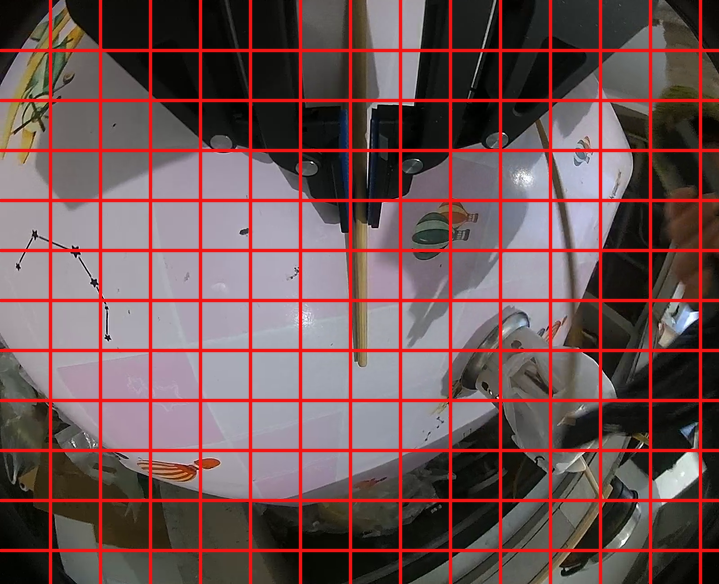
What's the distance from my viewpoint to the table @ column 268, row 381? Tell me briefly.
I'd say 160 millimetres.
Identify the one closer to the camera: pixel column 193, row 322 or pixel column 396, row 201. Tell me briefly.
It's pixel column 193, row 322.
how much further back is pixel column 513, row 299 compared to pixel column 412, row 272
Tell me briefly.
About 94 millimetres.
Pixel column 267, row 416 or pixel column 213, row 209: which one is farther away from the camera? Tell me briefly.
Pixel column 267, row 416 is farther.
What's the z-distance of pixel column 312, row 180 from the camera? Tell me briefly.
88 millimetres.
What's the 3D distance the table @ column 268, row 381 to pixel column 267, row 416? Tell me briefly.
That's roughly 39 millimetres.
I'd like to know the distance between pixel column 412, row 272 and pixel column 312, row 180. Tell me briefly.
About 99 millimetres apart.
